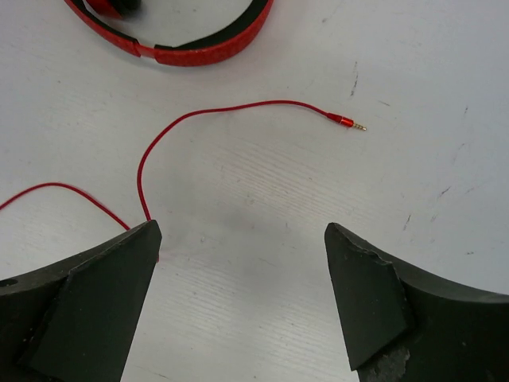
Query: If someone named the wrong side of the plug near column 347, row 122 for the headband near column 211, row 49 from the camera's view, which side would the error say: right or left?
Result: right
Query: If I'm facing the camera, should I look to my left or right of the headband near column 211, row 49 to find the plug near column 347, row 122?
Result: left
